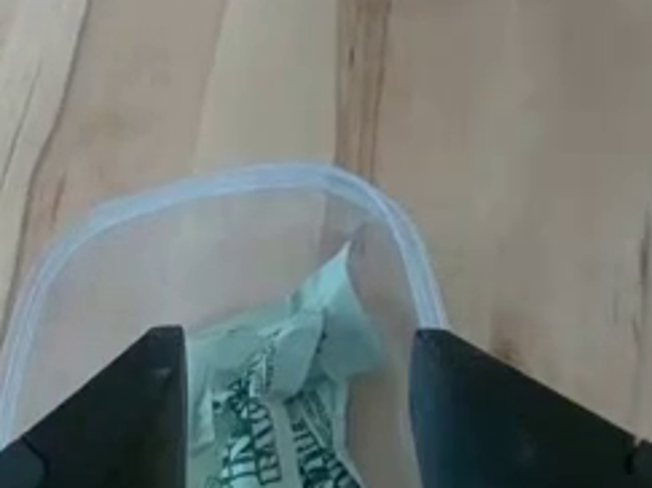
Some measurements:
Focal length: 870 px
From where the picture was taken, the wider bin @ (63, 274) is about 0.25 m away.
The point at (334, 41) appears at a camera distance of 0.25 m.
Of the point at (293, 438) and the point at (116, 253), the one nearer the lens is the point at (293, 438).
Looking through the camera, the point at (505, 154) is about 0.22 m away.
